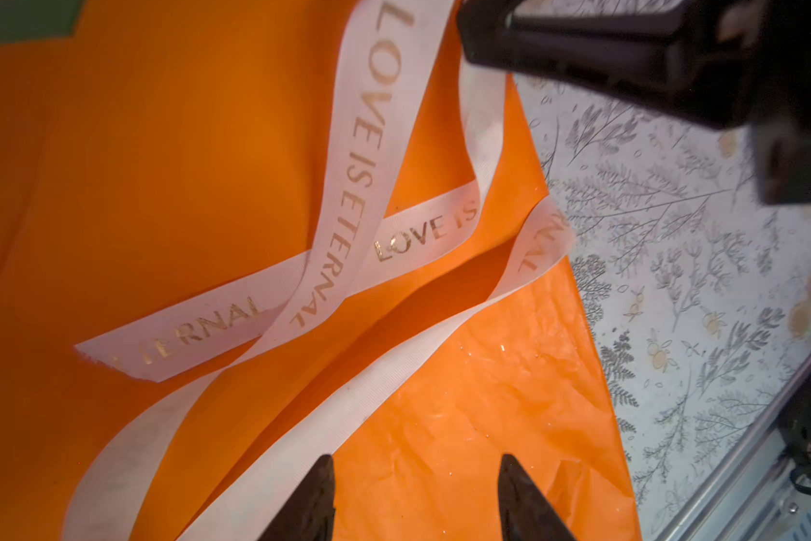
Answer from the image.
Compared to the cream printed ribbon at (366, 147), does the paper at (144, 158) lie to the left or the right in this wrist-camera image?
left
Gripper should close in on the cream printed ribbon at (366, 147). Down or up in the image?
up
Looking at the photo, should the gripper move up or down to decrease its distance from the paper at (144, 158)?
up
